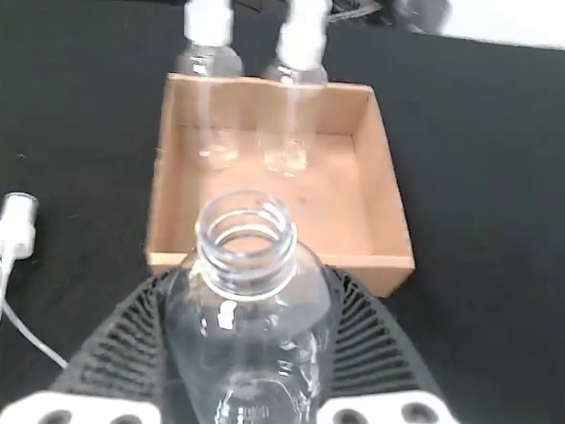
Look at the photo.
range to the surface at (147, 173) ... 31 cm.
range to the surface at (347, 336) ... 10 cm.
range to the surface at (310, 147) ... 34 cm.
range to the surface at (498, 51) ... 41 cm.
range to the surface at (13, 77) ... 34 cm.
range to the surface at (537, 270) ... 31 cm.
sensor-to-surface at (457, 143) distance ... 36 cm.
